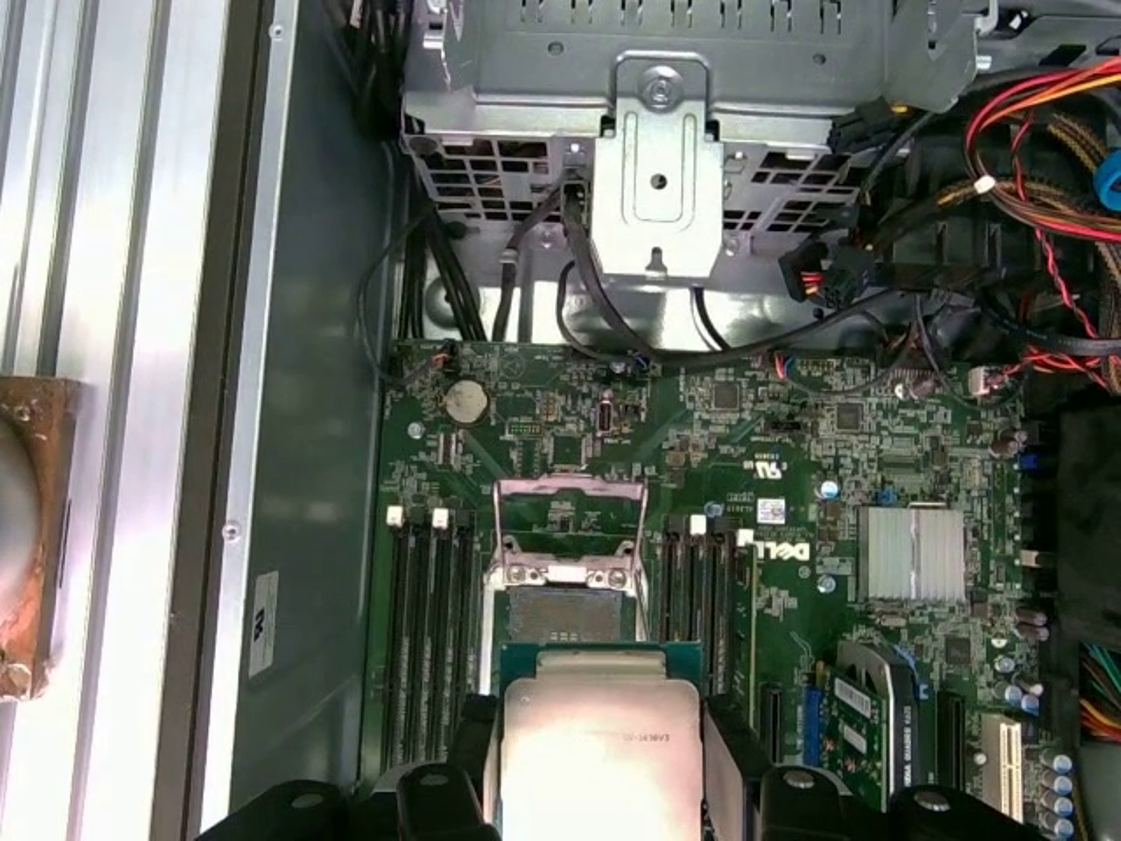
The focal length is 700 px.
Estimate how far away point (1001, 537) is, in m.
0.321
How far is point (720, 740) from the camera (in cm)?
12.9
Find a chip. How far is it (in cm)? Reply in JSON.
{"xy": [726, 393], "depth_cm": 33.1}
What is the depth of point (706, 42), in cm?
26.0
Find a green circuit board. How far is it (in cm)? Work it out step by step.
Pixel: (780, 465)
Edge pixels: (375, 559), (1016, 565)
Size in the image = sqrt((1016 - 375)^2 + (565 - 559)^2) = 641 px
Real size: about 29.9 cm
Depth = focal length * real size / size in the image = 700 * 29.9 / 641 = 32.7 cm
